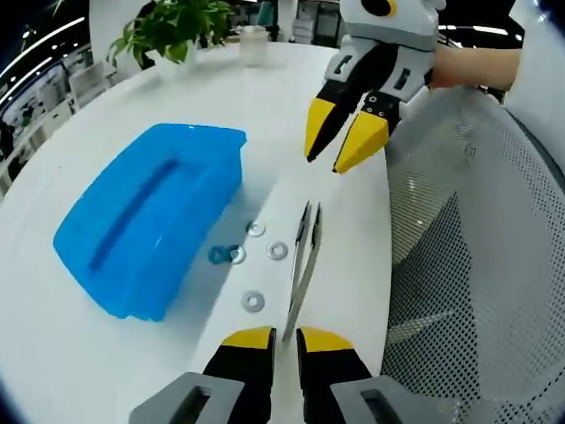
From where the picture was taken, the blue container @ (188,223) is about 13.3 cm away.
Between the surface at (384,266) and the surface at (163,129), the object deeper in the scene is the surface at (163,129).
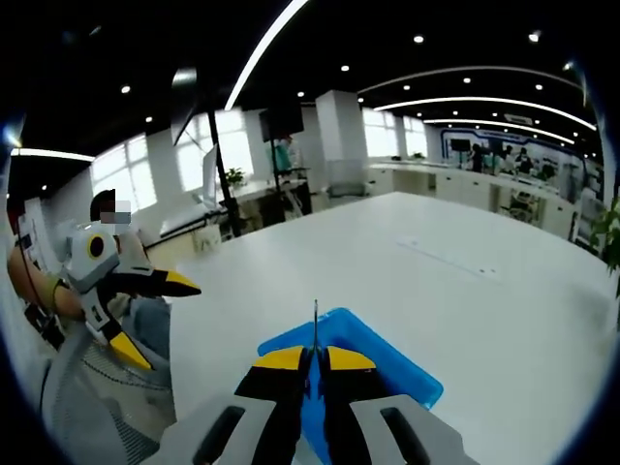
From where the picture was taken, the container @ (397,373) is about 17.2 cm away.
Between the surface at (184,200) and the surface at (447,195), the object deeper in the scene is the surface at (184,200).
